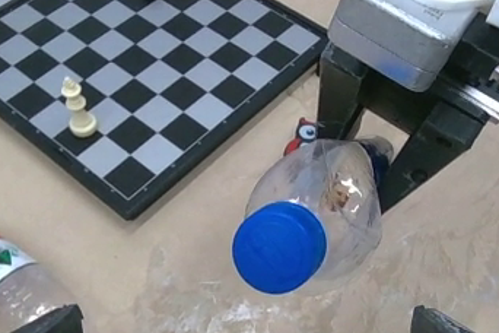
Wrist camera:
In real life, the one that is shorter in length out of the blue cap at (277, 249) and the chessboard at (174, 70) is the blue cap.
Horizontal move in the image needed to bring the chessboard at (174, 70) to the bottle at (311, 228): right.
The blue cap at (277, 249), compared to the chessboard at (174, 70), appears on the right side in the image.
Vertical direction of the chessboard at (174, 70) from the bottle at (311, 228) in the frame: up
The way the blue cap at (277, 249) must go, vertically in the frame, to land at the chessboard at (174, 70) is up.
